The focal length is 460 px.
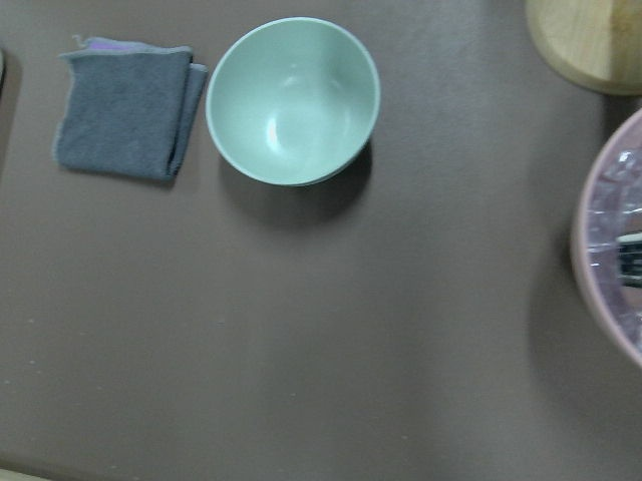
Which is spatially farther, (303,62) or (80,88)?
(80,88)

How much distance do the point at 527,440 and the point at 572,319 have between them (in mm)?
95

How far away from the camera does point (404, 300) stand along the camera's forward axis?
36.8 cm

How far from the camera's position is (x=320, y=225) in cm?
38.9

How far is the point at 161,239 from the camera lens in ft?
1.351

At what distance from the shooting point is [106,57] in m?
0.438

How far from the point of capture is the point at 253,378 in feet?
1.244

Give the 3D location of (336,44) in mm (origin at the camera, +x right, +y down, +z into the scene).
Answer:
(11, -154, 366)

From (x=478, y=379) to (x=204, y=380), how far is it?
220 mm

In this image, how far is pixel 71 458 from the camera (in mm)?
395

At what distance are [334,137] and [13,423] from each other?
0.379 m

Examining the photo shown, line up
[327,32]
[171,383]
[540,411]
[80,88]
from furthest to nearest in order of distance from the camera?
[80,88], [171,383], [327,32], [540,411]

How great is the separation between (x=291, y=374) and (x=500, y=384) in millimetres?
160

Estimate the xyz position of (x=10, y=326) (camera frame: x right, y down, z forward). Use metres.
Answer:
(-0.287, 0.080, 0.425)

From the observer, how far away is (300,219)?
0.393m

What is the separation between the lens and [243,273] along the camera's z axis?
394 millimetres

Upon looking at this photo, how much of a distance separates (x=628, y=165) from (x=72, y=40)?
0.499m

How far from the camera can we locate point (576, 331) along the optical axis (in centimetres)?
34.3

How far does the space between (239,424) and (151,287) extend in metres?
0.139

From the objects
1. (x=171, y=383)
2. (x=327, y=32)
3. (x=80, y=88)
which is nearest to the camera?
(x=327, y=32)

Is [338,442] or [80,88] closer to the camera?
[338,442]

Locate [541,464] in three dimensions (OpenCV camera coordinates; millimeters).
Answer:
(158, 163, 334)
